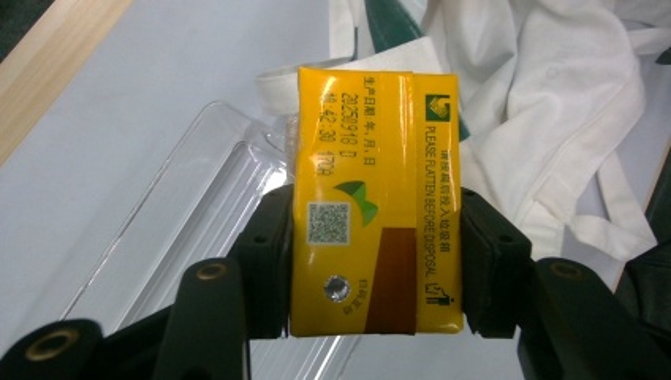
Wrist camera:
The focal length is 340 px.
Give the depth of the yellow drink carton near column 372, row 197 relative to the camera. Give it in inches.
3.3 inches

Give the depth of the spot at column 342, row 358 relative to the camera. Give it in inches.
11.0 inches

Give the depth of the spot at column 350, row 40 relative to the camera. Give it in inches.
11.7 inches

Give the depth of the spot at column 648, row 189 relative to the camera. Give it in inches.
12.9 inches

